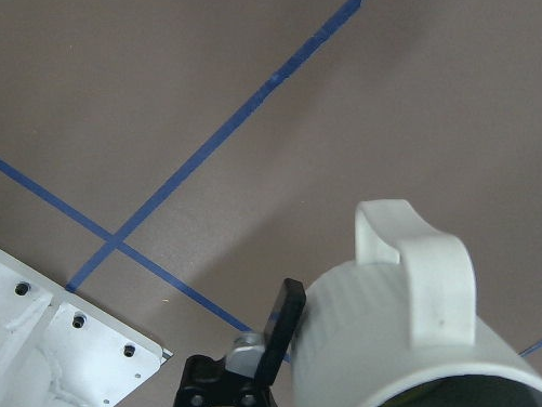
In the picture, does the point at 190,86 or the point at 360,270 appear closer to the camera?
the point at 360,270

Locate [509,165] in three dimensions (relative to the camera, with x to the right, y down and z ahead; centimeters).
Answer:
(19.2, -3.1, 40.5)

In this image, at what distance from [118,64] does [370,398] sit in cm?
30.0

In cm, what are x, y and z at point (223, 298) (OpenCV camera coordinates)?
(-4.6, 9.1, 48.3)

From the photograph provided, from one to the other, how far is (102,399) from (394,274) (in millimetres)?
460

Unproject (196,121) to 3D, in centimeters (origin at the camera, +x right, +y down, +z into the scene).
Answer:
(-5.7, -6.3, 38.8)

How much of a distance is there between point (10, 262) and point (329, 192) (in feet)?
0.963

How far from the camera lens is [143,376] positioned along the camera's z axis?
0.529 meters

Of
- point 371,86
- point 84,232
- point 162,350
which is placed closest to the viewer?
point 371,86

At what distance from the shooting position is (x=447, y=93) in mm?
374

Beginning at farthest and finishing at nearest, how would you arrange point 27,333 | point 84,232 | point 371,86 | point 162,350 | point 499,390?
point 162,350
point 27,333
point 84,232
point 371,86
point 499,390

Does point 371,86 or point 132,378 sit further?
point 132,378

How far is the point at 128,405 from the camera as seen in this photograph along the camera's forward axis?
0.570 meters

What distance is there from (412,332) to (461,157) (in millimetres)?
272

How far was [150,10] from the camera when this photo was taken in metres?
0.345

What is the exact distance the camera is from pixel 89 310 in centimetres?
48.5

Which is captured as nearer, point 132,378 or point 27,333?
point 27,333

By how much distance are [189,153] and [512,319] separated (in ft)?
1.159

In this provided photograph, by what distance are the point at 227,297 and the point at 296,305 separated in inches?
11.13

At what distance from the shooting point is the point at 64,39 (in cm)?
35.7

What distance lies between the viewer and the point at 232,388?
0.684ft

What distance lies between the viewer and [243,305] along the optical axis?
0.488 meters

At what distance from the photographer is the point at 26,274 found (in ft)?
1.511
